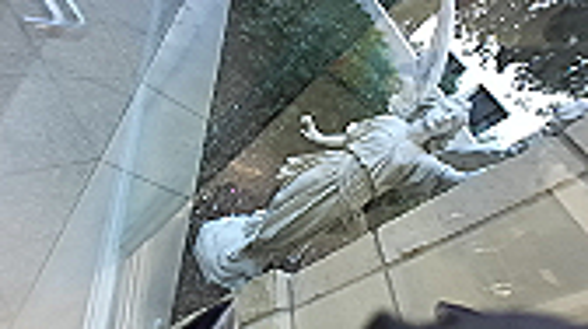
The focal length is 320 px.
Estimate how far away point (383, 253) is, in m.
0.547
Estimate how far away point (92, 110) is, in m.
1.670
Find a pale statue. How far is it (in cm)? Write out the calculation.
Position in the image: (376, 159)
Opposite edges: (200, 235), (466, 102)
Apparent size = sqrt((466 - 200)^2 + (235 - 102)^2) = 297 px
Actual size: about 101.0 cm
Distance = focal length * actual size / apparent size = 320 * 101.0 / 297 = 108.8 cm
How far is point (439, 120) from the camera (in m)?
1.002
